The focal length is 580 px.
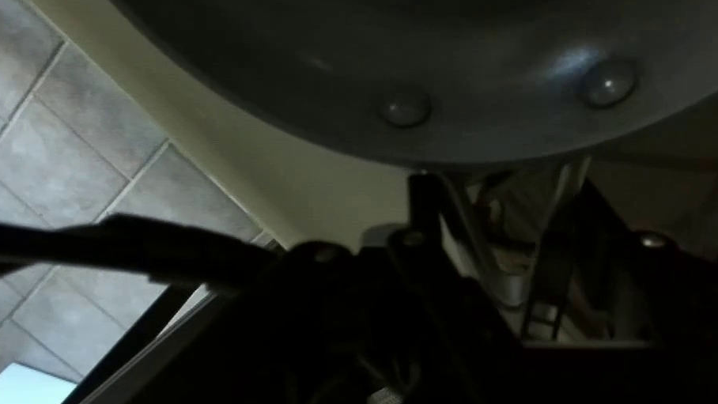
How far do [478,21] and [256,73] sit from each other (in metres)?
0.06

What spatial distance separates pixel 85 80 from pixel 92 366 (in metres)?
0.94

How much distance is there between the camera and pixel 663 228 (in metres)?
0.29

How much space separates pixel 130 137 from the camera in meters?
1.38

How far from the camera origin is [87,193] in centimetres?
149.7

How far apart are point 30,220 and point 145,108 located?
1.55m

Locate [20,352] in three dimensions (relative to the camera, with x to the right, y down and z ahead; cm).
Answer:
(-103.3, 45.9, 188.5)

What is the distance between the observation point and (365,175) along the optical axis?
0.25 metres

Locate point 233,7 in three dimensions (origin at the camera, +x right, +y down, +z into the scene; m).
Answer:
(-0.032, -0.050, 0.150)

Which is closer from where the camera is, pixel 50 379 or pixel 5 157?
pixel 5 157

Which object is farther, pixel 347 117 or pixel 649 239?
pixel 347 117

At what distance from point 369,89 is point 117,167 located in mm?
1403

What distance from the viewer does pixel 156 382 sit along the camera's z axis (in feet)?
0.29

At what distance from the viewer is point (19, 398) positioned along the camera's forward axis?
1827mm

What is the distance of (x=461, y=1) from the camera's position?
0.15 metres

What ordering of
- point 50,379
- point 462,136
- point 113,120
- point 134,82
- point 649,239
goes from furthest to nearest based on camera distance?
point 50,379, point 113,120, point 134,82, point 462,136, point 649,239

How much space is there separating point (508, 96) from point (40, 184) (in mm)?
1605

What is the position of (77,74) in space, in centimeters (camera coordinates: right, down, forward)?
(-62.4, -28.5, 132.9)

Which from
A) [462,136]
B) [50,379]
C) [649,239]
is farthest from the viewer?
[50,379]

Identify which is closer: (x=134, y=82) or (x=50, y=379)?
(x=134, y=82)

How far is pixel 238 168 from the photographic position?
25.7 centimetres

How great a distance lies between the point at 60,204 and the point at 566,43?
1.61 m

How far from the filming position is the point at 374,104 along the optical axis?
15.2 centimetres
